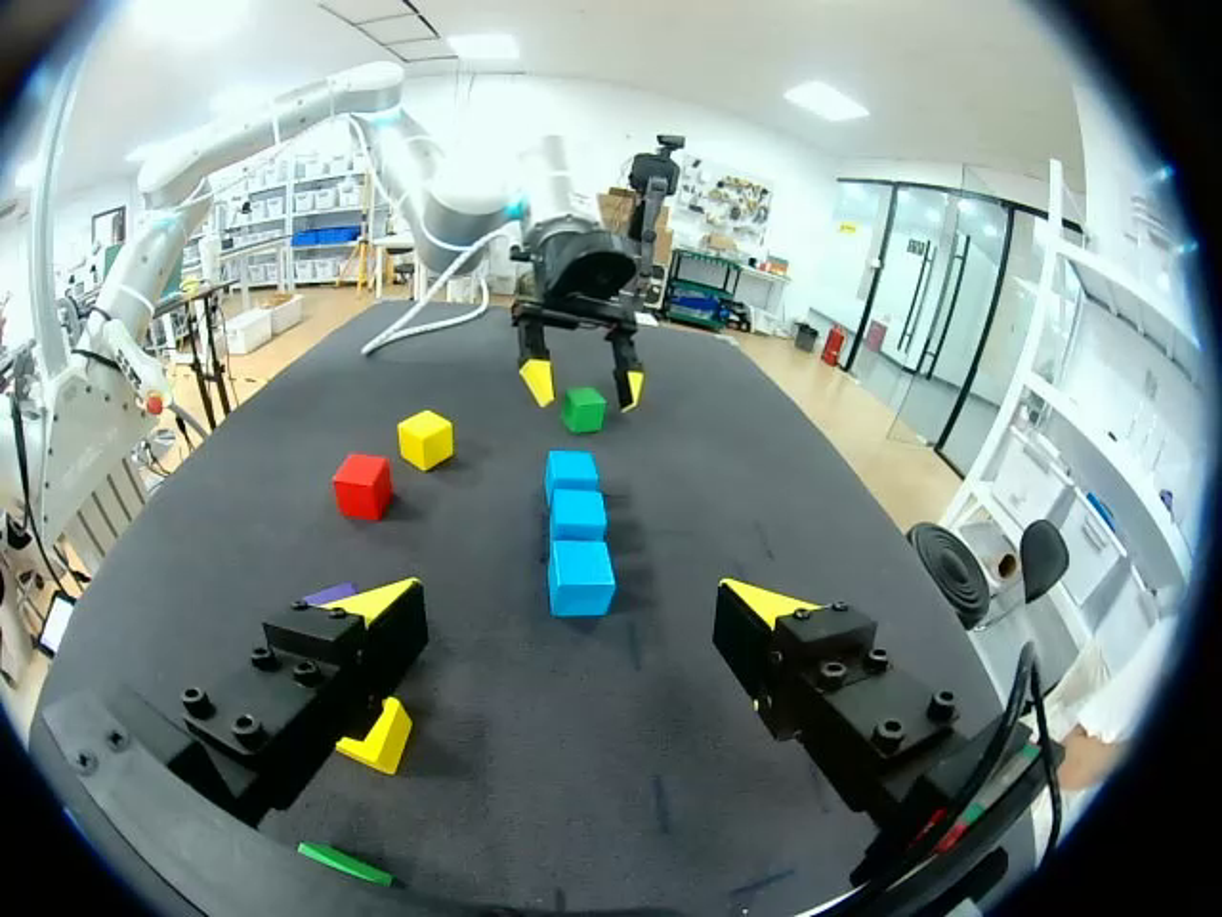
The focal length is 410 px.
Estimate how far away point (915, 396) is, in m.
2.544
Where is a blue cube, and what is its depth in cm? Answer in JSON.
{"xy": [579, 568], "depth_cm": 19.7}
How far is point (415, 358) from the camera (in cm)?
45.3
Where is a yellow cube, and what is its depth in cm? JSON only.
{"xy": [426, 434], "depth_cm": 27.4}
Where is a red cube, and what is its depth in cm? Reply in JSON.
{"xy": [363, 478], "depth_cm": 22.2}
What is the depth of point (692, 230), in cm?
393.9
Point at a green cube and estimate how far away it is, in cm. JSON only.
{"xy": [583, 411], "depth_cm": 35.5}
